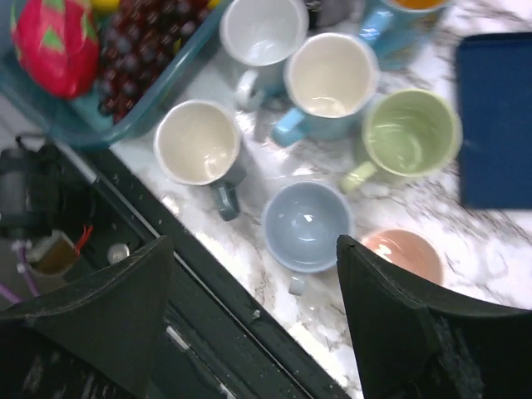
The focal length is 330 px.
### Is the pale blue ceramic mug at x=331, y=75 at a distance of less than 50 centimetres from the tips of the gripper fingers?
Yes.

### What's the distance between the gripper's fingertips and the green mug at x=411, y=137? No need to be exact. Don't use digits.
Thirty-one centimetres.

